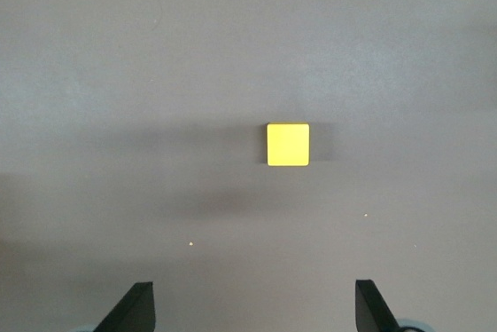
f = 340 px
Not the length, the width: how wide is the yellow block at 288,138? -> Approx. 48 mm
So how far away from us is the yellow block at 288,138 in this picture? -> Approx. 404 mm
